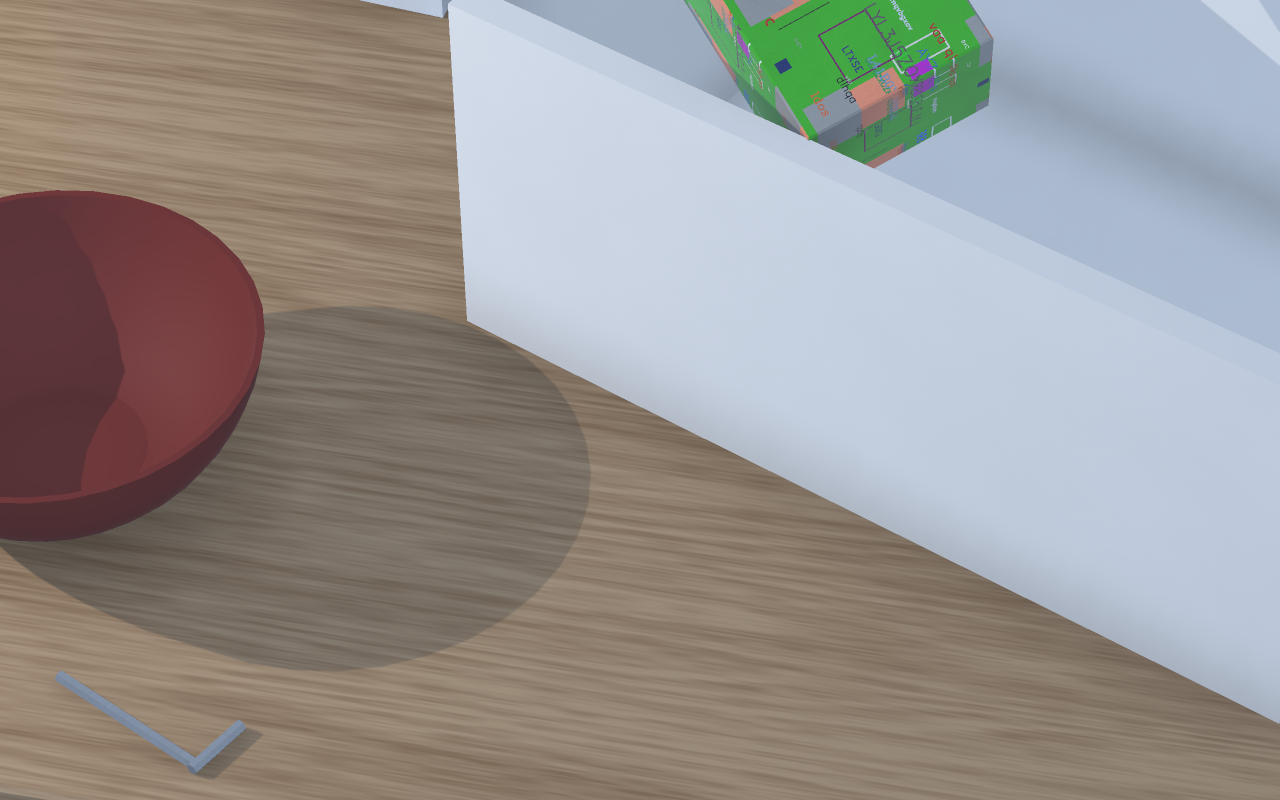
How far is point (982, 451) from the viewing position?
1582mm

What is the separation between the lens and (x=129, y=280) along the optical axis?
1.703 metres

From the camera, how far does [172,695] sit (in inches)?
62.69

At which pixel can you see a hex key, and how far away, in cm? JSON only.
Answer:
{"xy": [150, 733], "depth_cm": 157.3}

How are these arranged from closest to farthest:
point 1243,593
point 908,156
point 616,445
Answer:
point 1243,593 < point 616,445 < point 908,156

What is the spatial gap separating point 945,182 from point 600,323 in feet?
0.620

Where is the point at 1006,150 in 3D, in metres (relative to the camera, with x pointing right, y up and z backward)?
(0.156, 0.106, -1.795)

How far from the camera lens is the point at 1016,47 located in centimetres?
180.6

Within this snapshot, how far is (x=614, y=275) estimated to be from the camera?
65.05 inches

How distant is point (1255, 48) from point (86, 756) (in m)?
0.556

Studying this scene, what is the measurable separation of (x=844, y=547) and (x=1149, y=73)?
268 millimetres

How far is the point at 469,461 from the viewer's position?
65.97 inches

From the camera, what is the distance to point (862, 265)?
5.108 feet

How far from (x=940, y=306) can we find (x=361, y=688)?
264 millimetres

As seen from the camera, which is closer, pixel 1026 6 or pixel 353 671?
pixel 353 671

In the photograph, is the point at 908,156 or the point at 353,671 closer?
the point at 353,671

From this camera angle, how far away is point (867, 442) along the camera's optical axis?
5.317ft

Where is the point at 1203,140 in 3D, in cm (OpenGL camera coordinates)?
(23.7, 10.9, -177.2)
